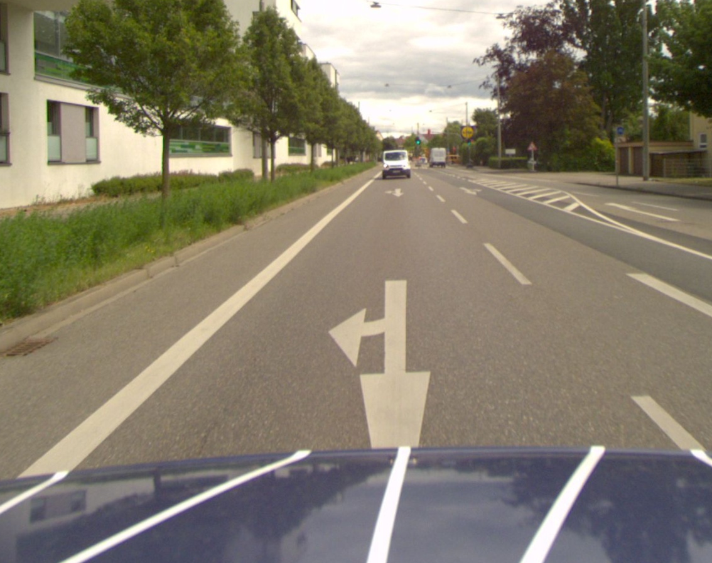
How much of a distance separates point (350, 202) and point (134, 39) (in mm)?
10471

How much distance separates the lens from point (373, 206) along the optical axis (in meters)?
18.6

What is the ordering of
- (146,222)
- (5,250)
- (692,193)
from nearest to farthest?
(5,250) → (146,222) → (692,193)

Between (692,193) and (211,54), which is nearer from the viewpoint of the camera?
(211,54)

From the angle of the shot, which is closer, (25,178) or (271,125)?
(25,178)

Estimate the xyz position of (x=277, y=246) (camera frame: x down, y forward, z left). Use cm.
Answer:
(-70, 1117, 145)

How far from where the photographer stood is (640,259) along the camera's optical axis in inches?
349

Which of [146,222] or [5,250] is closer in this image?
[5,250]

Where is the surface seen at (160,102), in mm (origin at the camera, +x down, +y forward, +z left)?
(-3875, 12282, 4199)

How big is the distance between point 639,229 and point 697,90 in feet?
56.2

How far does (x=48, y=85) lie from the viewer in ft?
66.1

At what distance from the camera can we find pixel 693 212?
15.5m

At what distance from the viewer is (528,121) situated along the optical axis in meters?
53.0

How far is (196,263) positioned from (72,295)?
2896 millimetres

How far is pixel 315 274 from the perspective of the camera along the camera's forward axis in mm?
8565

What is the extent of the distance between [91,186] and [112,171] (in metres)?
1.61

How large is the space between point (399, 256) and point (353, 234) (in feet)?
9.55

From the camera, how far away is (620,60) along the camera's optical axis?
203 ft

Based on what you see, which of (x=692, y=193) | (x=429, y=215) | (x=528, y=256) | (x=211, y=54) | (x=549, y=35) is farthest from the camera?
(x=549, y=35)

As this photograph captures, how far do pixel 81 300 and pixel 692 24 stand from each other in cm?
2541

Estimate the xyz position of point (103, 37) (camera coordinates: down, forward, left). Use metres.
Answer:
(-4.93, 11.33, 5.10)

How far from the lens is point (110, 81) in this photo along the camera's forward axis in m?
11.7

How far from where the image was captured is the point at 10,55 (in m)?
18.1
